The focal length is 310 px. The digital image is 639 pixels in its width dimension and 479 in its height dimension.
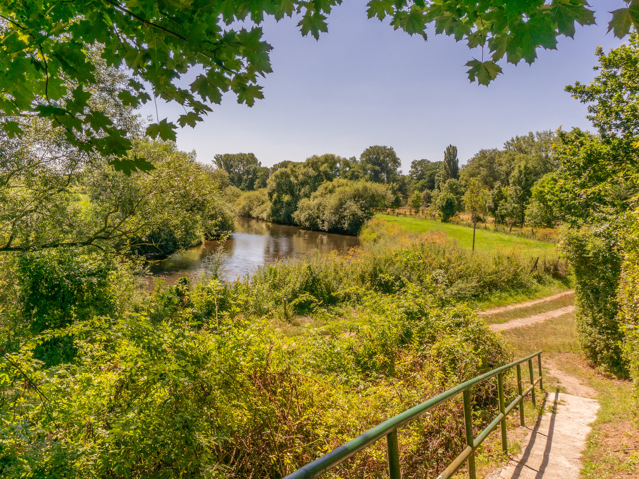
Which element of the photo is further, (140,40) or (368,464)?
(368,464)

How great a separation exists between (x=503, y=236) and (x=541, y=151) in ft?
110

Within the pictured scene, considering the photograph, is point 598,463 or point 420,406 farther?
point 598,463

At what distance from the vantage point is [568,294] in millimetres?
16482

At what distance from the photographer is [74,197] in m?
9.36

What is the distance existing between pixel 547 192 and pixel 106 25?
1765 cm

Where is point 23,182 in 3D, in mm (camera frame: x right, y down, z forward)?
(-8323, -1612, 8079)

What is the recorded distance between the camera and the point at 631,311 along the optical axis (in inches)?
211

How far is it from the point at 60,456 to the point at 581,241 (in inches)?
476

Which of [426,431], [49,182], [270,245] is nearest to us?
[426,431]

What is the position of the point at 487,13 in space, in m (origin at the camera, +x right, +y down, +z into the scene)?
(1.13, -1.54, 2.18)

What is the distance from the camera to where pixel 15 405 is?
2675 mm

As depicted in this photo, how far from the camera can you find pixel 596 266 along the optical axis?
9.34 meters

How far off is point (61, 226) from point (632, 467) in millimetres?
12676

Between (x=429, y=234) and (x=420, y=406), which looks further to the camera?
(x=429, y=234)

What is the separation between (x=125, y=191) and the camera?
11.2 m

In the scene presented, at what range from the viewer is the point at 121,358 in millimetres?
2940

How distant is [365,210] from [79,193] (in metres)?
32.5

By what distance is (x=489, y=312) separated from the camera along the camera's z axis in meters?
13.7

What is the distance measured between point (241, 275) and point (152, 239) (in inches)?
196

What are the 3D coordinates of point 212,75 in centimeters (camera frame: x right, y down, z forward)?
(-71, -107, 197)

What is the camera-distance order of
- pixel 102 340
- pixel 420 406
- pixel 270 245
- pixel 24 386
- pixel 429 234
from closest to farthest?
pixel 420 406, pixel 24 386, pixel 102 340, pixel 429 234, pixel 270 245

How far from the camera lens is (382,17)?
2.59 metres
